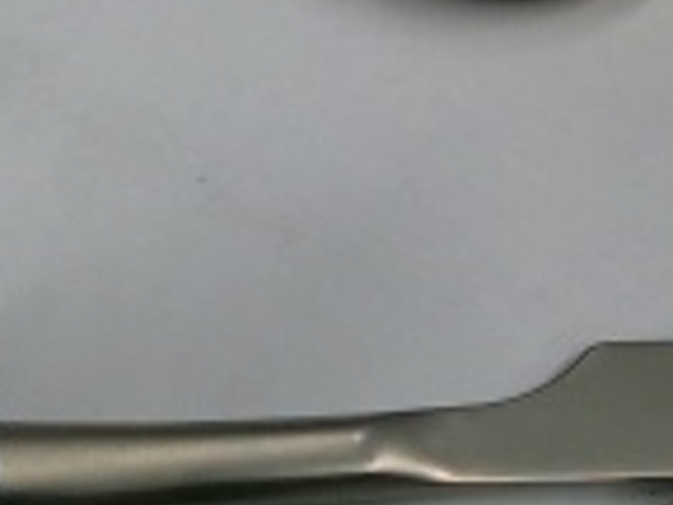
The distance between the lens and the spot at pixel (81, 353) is 14.1 cm.
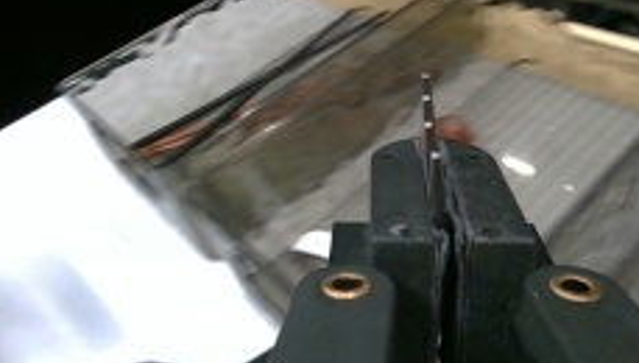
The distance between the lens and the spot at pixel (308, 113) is 32.5 cm.
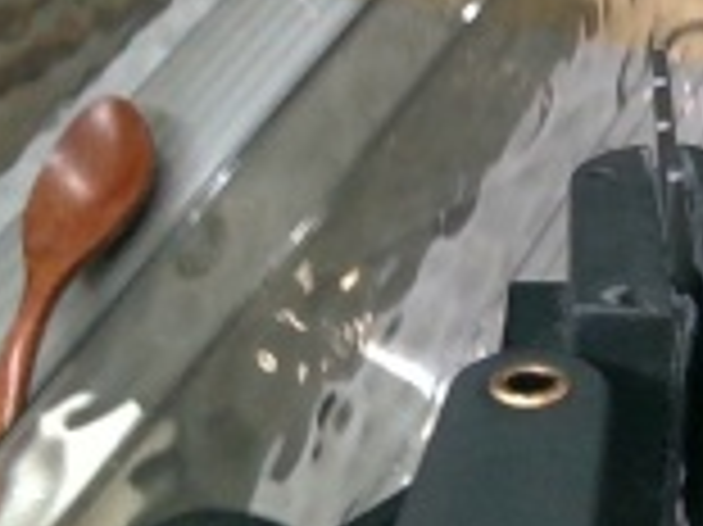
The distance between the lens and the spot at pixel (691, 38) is 28.3 cm.
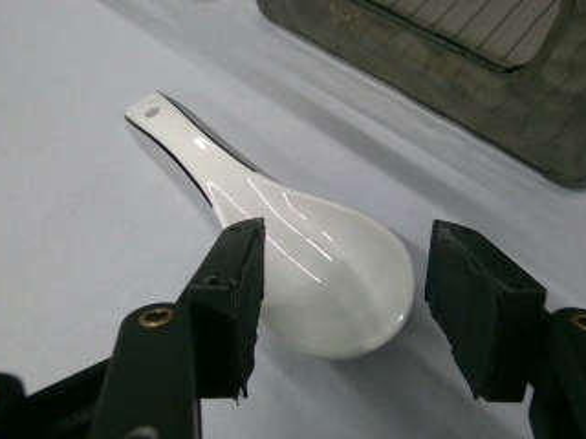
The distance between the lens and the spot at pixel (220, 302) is 6.7 cm.
